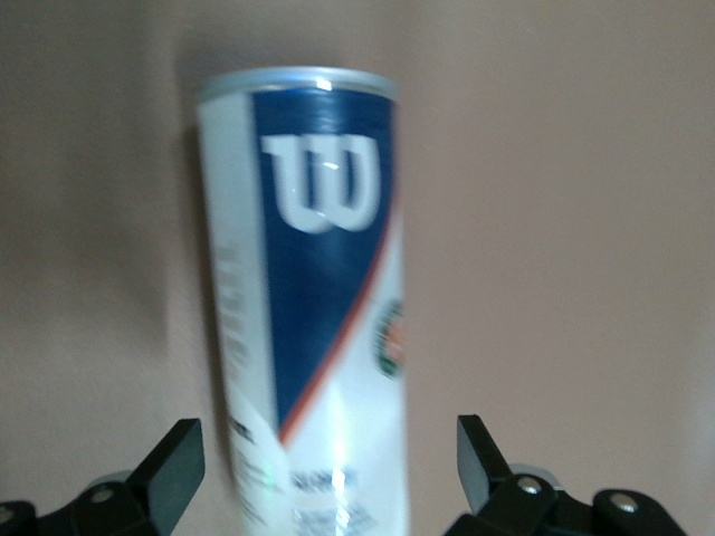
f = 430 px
Question: Give a pixel on a can, and its distance along the optical axis in cm.
Answer: 314,336, 15.1cm

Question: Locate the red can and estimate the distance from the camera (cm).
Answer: No red can in this image

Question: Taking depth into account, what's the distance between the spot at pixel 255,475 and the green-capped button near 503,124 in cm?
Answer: No green-capped button in view

